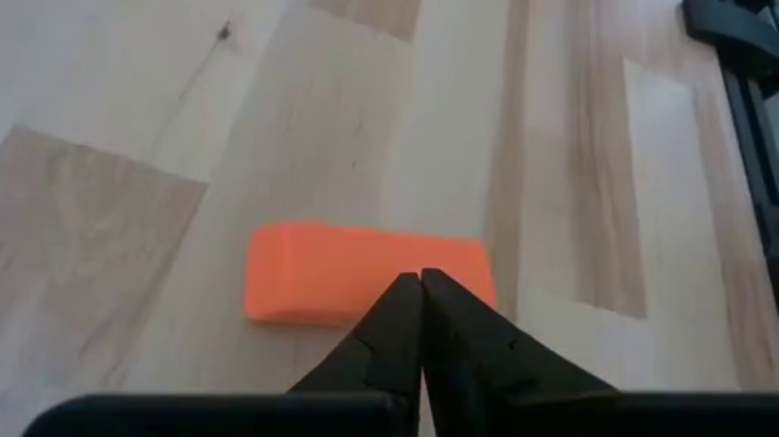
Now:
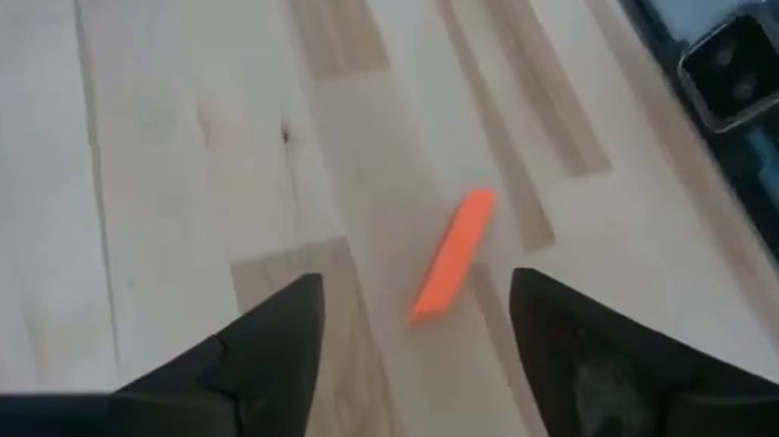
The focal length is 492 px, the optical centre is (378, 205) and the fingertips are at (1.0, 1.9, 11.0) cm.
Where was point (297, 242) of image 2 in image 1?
[134, 154]
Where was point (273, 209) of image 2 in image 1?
[136, 98]
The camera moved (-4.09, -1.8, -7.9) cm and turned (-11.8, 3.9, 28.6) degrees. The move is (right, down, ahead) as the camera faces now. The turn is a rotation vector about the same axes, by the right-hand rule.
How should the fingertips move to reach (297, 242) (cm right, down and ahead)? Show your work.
Match in image 1: (134, 154)
Lens distortion: small
Corrected for the turn = (134, 154) rotated by (11.8, -3.9, -28.6) degrees = (68, 190)
Parallax in x = 68 - 297 = -229 px
Pixels from centre = 68 - 378 = -310 px
Depth = (focal length * move right - pixels from centre * move ahead) / parallax = (492 * (-4.09) - (-310) * (-7.9)) / (-229) = (-2012.28 - 2449) / (-229) = -4461.28 / (-229) = 19.5 cm
Right of the camera = (x - centre x) * depth / focal length = (297 - 378) * 19.5 / 492 = -3.2 cm
Down from the camera = (y - centre y) * depth / focal length = (242 - 205) * 19.5 / 492 = 1.5 cm
Offset = (right, down, depth) - fingertips = (-3.2, 1.5, 19.5) - (1.0, 1.9, 11.0) = (-4.2, -0.4, 8.5) cm
Between the fingers? no
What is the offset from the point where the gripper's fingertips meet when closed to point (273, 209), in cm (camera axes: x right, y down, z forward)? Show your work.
Match in image 1: (136, 98)
Lens distortion: small
Corrected for the turn = (136, 98) rotated by (11.8, -3.9, -28.6) degrees = (33, 136)
Parallax in x = 33 - 273 = -240 px
Pixels from centre = 33 - 378 = -345 px
Depth = (focal length * move right - pixels from centre * move ahead) / parallax = (492 * (-4.09) - (-345) * (-7.9)) / (-240) = (-2012.28 - 2725.5) / (-240) = -4737.78 / (-240) = 19.7 cm
Right of the camera = (x - centre x) * depth / focal length = (273 - 378) * 19.7 / 492 = -4.2 cm
Down from the camera = (y - centre y) * depth / focal length = (209 - 205) * 19.7 / 492 = 0.2 cm
Offset = (right, down, depth) - fingertips = (-4.2, 0.2, 19.7) - (1.0, 1.9, 11.0) = (-5.2, -1.7, 8.7) cm
Between the fingers? no
